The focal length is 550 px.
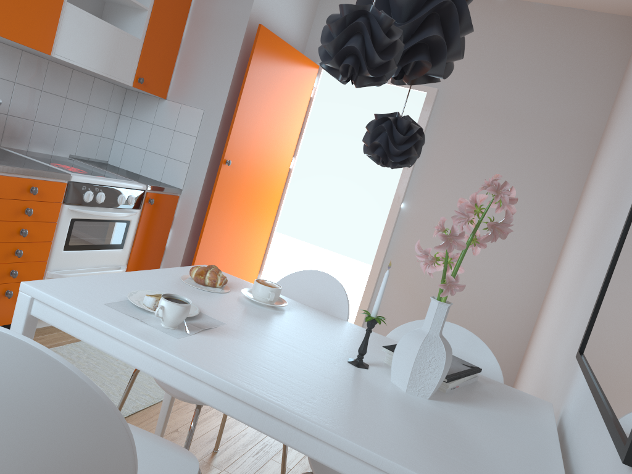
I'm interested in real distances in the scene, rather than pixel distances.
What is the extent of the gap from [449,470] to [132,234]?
2.73m

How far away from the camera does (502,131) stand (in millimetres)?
3799

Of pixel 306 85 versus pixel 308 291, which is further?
pixel 306 85

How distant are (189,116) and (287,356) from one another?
2656 mm

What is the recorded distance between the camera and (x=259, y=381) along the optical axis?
3.80 feet

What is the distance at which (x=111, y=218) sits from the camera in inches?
124

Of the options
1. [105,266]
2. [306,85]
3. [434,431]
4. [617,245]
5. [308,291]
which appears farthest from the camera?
[306,85]

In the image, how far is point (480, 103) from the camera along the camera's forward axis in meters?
3.85

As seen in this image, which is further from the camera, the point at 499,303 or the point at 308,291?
the point at 499,303

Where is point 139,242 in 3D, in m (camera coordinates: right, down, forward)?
(-1.01, 0.08, 3.46)

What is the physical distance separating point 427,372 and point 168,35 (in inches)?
118

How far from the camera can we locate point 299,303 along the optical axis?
193 cm

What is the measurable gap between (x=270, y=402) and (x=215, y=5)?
125 inches

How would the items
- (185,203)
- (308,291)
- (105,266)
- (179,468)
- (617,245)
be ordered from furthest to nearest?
1. (185,203)
2. (105,266)
3. (308,291)
4. (617,245)
5. (179,468)

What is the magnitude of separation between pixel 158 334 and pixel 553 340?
1.82m

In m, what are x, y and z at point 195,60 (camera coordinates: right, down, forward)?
(-0.70, -1.15, 3.67)

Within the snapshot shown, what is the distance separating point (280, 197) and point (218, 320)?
292 centimetres

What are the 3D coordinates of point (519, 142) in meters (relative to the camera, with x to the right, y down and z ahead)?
(1.51, -0.60, 3.76)

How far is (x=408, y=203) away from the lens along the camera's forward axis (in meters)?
4.04

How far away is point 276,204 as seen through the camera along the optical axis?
4343 millimetres

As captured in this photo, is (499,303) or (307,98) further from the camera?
(307,98)

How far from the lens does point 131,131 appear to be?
3.86 metres

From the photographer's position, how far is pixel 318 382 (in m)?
1.25
